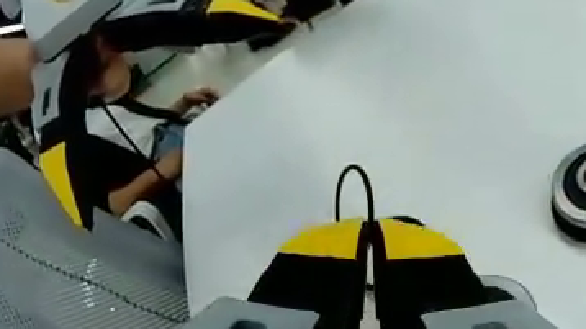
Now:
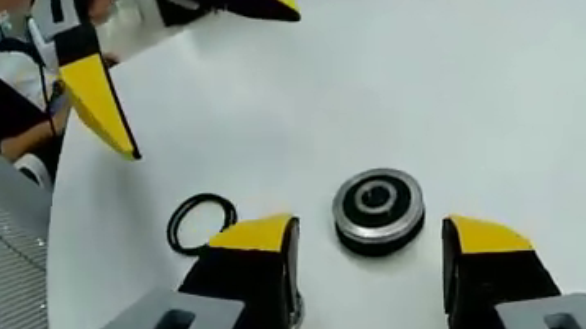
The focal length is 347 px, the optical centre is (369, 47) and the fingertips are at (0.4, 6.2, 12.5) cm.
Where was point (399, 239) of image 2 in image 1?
out of view
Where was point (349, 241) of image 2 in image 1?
[572, 228]
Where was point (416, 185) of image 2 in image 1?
out of view
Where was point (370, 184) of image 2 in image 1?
out of view
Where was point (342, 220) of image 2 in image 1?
[566, 205]
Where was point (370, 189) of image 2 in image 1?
out of view
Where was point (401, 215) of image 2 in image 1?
out of view
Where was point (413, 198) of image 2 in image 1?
out of view
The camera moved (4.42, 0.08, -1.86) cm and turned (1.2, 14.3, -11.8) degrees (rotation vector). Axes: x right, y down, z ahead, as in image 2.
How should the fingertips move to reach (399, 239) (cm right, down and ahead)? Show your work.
Same point in image 1: out of view, so can't triangulate
Depth by eye ≈ 13.2 cm
Right of the camera ≈ 1.3 cm
Down from the camera ≈ 8.2 cm
Offset = (right, down, depth) - fingertips = (1.3, 8.2, 13.2) - (0.4, 6.2, 12.5) = (0.9, 2.0, 0.7) cm
If I closed now, would that point be between the fingertips? no
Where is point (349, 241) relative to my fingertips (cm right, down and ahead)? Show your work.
Same point in image 1: (572, 228)
Lens distortion: too large to triangulate
Depth by eye ≈ 13.6 cm
Right of the camera ≈ -0.9 cm
Down from the camera ≈ 8.5 cm
Offset = (right, down, depth) - fingertips = (-0.9, 8.5, 13.6) - (0.4, 6.2, 12.5) = (-1.3, 2.3, 1.1) cm
If I closed now, would that point be between the fingertips? no
